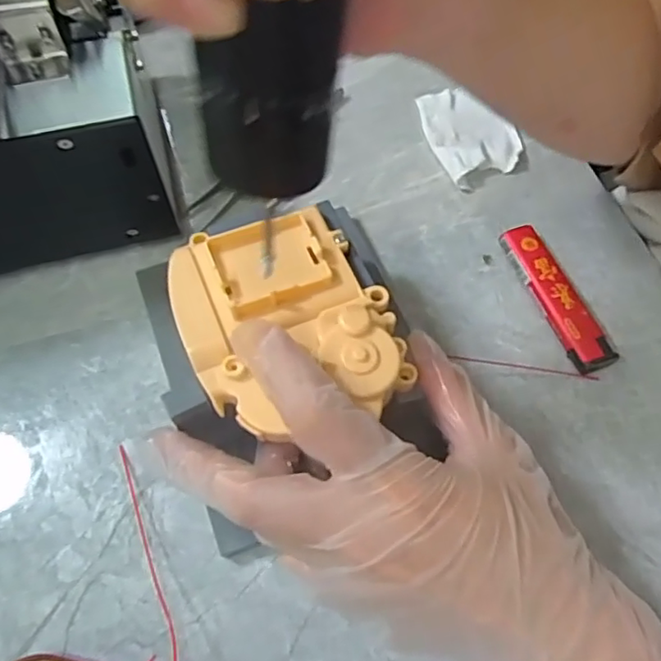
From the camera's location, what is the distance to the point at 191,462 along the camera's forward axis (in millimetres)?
201

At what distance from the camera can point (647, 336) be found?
277mm

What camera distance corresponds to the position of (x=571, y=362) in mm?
269

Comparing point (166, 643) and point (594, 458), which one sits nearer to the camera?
point (166, 643)

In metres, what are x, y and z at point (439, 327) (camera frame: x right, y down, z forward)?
(0.052, -0.001, 0.281)

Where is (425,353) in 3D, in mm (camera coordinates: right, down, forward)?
(37, 9, 230)

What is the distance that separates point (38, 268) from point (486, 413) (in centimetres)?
22.5

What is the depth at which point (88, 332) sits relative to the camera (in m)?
0.281

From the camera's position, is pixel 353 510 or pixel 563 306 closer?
pixel 353 510

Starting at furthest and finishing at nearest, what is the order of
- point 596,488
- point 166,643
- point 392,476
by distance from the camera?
point 596,488 → point 166,643 → point 392,476

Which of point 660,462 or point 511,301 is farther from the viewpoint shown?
point 511,301

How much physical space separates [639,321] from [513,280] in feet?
0.200

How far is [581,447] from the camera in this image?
25.2 cm

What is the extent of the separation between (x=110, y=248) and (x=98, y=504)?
0.408 ft

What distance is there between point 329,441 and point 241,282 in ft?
0.250

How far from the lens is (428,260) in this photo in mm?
299

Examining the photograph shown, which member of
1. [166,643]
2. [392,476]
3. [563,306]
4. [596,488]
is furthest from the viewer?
[563,306]

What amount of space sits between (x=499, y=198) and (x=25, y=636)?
0.959ft

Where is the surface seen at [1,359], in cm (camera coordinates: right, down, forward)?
(-15.2, 1.3, 27.4)

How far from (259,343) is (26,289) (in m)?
0.158

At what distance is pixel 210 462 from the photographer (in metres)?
0.198

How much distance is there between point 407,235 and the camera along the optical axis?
1.006 feet

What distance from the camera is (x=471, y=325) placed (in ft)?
0.922
